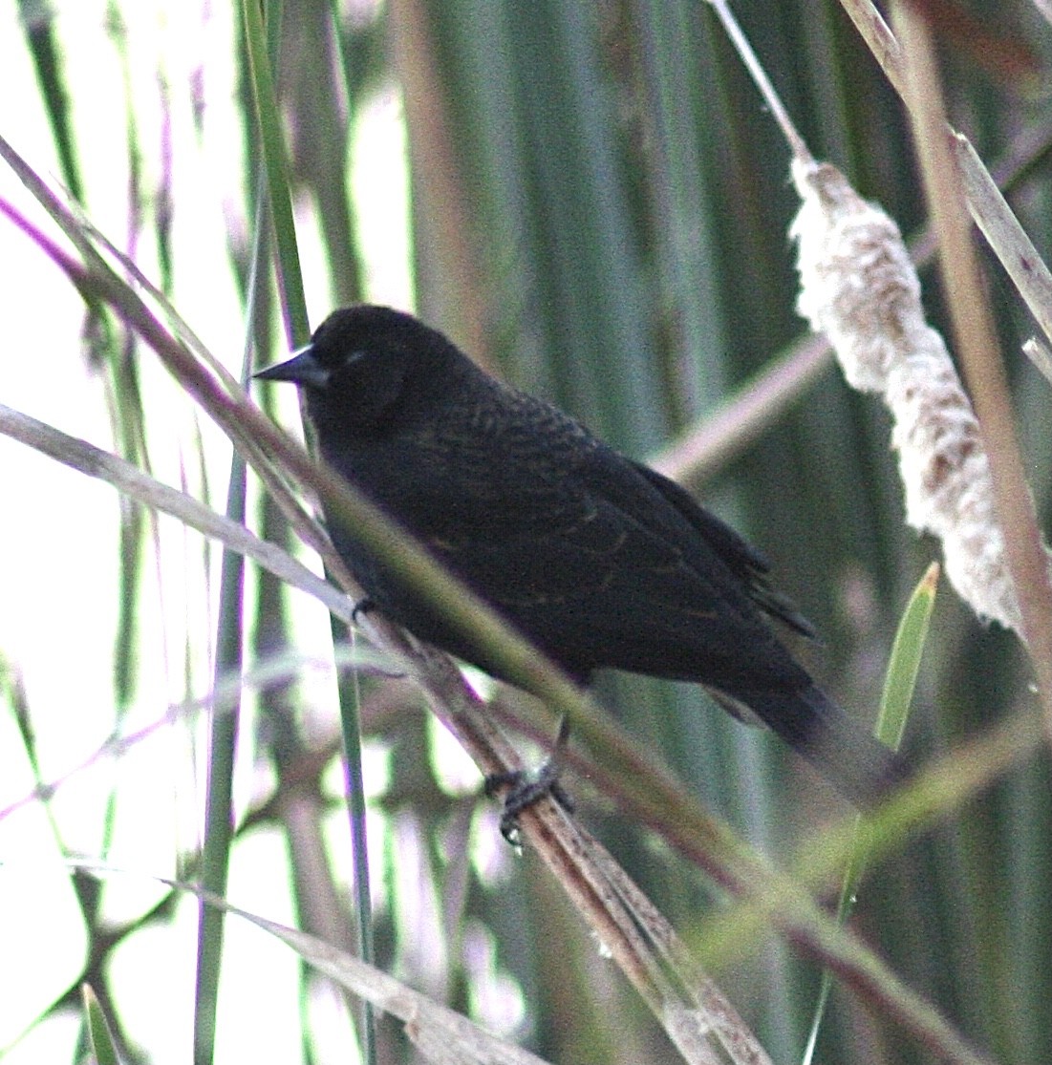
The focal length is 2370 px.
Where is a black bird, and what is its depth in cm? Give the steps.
Position in the image: (555, 535)
Endpoints: (300, 353), (902, 775)
Size in pixels = √((902 - 300)² + (775 - 353)²) = 735 px
Physical size ≈ 18.5 cm
Depth = focal length · physical size / size in pixels = 2370 · 18.5 / 735 = 59.7 cm
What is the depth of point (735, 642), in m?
0.557
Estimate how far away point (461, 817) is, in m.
0.597
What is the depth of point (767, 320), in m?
0.528
